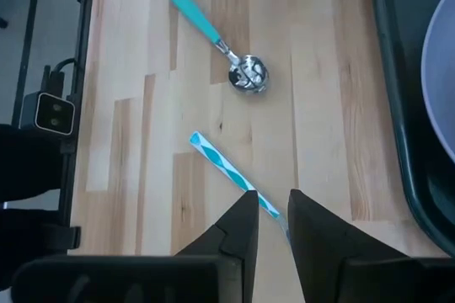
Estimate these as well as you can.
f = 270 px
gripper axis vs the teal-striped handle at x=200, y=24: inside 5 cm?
nope
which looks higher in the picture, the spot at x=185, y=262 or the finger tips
the finger tips
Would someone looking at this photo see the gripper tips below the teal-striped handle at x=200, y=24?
yep
